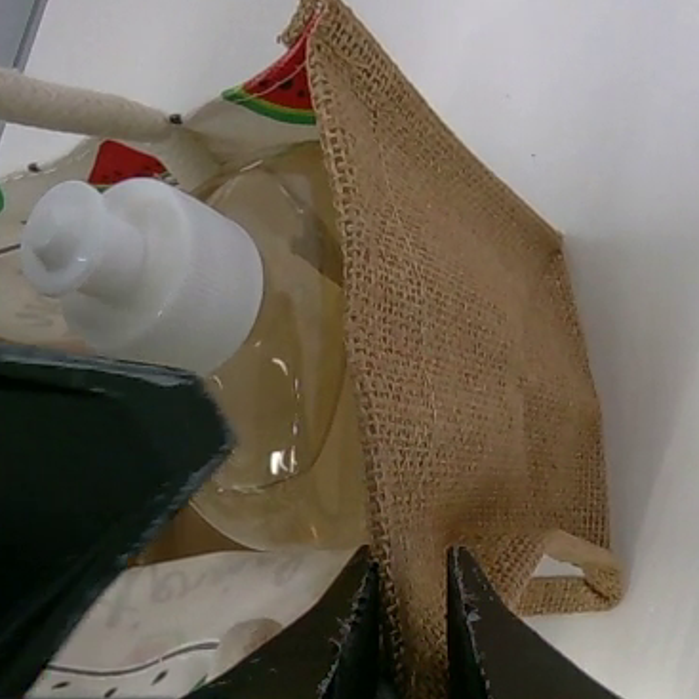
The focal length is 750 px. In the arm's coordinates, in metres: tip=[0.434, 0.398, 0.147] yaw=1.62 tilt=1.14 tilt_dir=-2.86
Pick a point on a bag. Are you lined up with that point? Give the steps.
Bag: at (467, 364)
Spot straight below the gripper: (413, 559)
Offset right in the image ~ 0.009 m
Offset up in the image ~ 0.041 m
Image right, in the arm's axes = (cos(yaw), sin(yaw)) = (cos(1.62), sin(1.62)) = (-0.049, 0.999)
Image up, in the arm's axes = (-sin(yaw), cos(yaw)) = (-0.999, -0.049)
Move = offset right * image right + offset up * image up = 0.009 * (-0.049, 0.999) + 0.041 * (-0.999, -0.049) = (-0.041, 0.007) m
Goal = tip + move = (0.434, 0.398) + (-0.041, 0.007) = (0.393, 0.405) m
Length of the move = sqrt((-0.041)**2 + 0.007**2) = 0.042 m
Lined up (within 0.02 m)? 0.042 >= 0.02, so no
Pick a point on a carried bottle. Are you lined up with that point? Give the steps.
Carried bottle: at (223, 288)
Spot straight below the gripper: (413, 559)
Offset right in the image ~ -0.010 m
Offset up in the image ~ 0.040 m
Image right, in the arm's axes = (cos(yaw), sin(yaw)) = (cos(1.62), sin(1.62)) = (-0.049, 0.999)
Image up, in the arm's axes = (-sin(yaw), cos(yaw)) = (-0.999, -0.049)
Move = offset right * image right + offset up * image up = -0.010 * (-0.049, 0.999) + 0.040 * (-0.999, -0.049) = (-0.039, -0.012) m
Goal = tip + move = (0.434, 0.398) + (-0.039, -0.012) = (0.395, 0.386) m
Length of the move = sqrt((-0.039)**2 + (-0.012)**2) = 0.041 m
Lined up (within 0.02 m)? 0.041 >= 0.02, so no
